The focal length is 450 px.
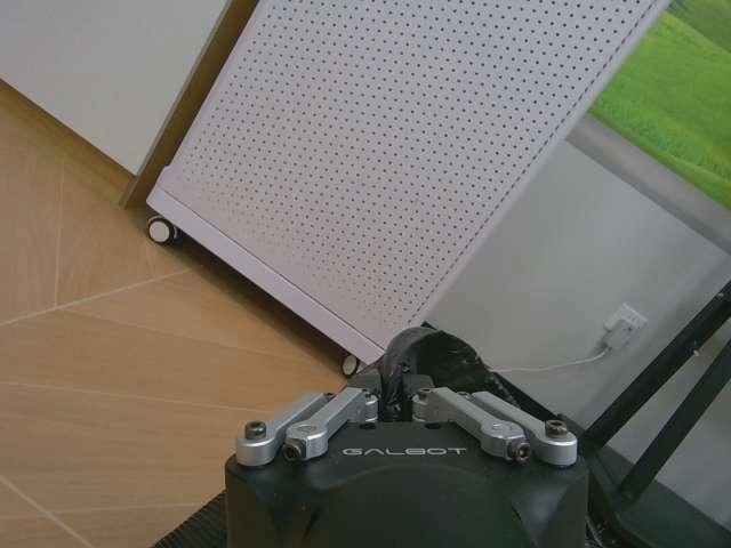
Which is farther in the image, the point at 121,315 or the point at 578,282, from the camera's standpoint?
the point at 578,282

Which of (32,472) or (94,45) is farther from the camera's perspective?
(94,45)

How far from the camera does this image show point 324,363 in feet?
2.87

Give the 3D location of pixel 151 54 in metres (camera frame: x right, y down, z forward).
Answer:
(-0.401, -0.420, 0.826)

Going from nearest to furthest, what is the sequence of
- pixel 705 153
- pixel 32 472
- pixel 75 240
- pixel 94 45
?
1. pixel 32 472
2. pixel 75 240
3. pixel 94 45
4. pixel 705 153

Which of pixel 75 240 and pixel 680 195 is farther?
pixel 680 195

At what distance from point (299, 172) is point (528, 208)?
72.5 centimetres

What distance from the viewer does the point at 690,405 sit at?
0.98 meters

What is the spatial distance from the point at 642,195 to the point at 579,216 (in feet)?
0.54

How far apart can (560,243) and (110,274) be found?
1.10 m

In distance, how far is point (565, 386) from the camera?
4.329 feet

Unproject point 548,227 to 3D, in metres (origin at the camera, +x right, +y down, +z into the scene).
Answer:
(0.505, -0.147, 1.250)

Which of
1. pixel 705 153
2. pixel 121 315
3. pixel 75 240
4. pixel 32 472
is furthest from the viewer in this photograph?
pixel 705 153

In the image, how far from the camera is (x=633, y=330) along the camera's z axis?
4.054ft

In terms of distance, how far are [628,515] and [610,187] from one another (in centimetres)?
79.8

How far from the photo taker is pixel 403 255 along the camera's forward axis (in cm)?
79.2

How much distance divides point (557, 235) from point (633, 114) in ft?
1.18

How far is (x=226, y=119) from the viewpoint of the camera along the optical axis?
2.618ft

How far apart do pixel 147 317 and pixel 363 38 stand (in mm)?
561

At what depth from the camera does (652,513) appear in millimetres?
1023

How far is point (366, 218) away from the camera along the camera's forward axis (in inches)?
31.15

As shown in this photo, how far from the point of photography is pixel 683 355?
1109 mm

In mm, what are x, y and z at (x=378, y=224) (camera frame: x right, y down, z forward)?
(19, -98, 789)
